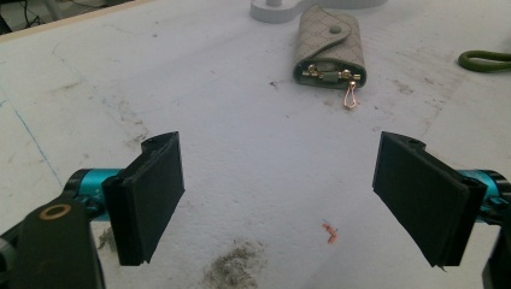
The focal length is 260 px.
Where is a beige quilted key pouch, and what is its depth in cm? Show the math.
Pixel: (329, 57)
Edge pixels: (297, 52), (362, 61)
Apparent span = sqrt((362 - 297)^2 + (61 - 52)^2) = 66 px
Physical span: about 5.6 cm
Distance from the camera = focal length * physical span / apparent span = 260 * 5.6 / 66 = 22.1 cm
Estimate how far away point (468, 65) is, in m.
0.255
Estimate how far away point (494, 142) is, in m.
0.190
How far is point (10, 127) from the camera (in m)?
0.192
